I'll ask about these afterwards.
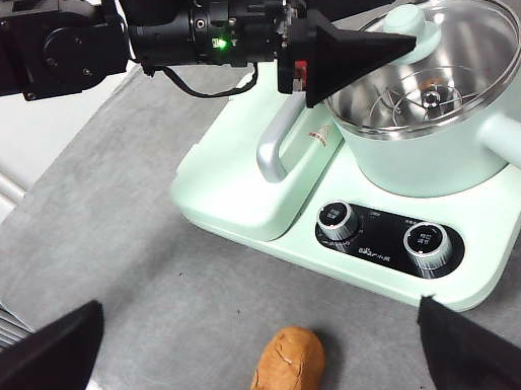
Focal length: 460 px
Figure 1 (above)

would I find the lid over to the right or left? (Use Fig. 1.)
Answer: Right
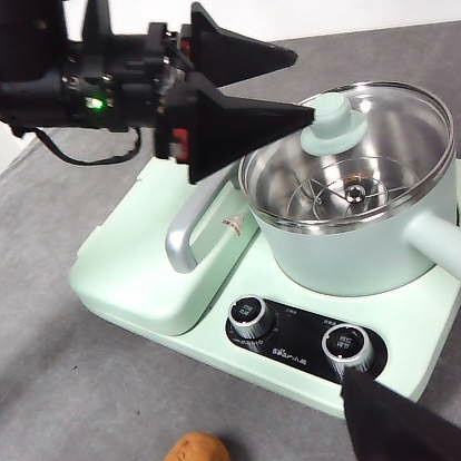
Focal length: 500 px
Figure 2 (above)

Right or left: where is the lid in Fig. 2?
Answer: Right
